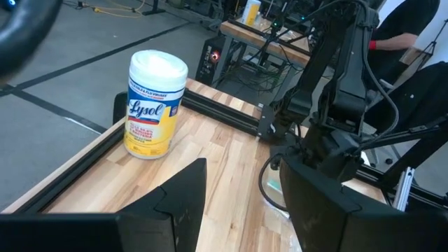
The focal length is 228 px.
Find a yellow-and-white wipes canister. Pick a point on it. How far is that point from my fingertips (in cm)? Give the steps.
Where the fingertips would meet: pixel (246, 167), depth ≈ 11.0 cm
Yellow-and-white wipes canister: pixel (154, 105), depth ≈ 41.6 cm
Ahead = object depth − fingertip depth = 41.6 − 11.0 = 30.6 cm
Right of the fingertips ≈ -13.9 cm
Down from the fingertips ≈ -6.1 cm
Straight-line distance = √(ahead² + right² + down²) = √(30.6² + (-13.9)² + (-6.1)²) = 34.2 cm
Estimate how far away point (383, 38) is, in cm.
185.0
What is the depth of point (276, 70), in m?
3.10
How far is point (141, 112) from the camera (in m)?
0.43
